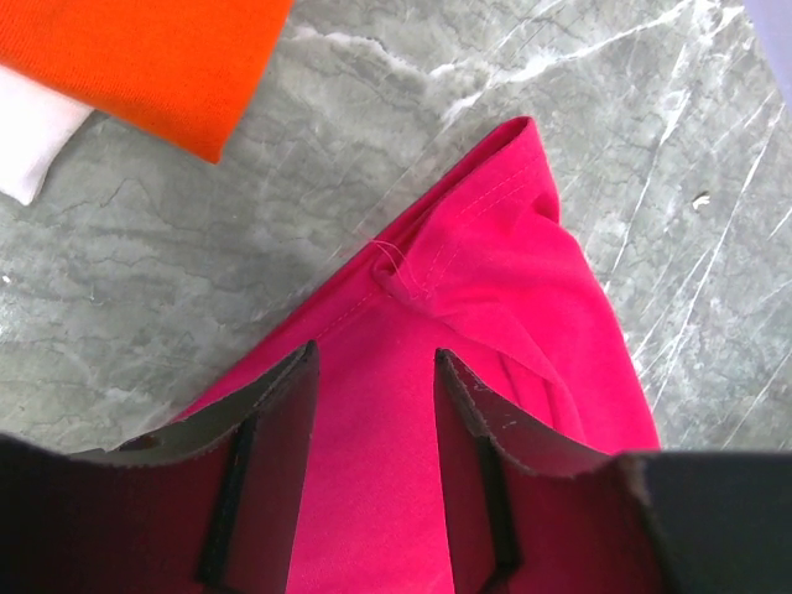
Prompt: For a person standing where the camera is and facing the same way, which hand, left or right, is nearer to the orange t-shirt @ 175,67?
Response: left

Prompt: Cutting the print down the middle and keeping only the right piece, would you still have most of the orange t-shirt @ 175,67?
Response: no

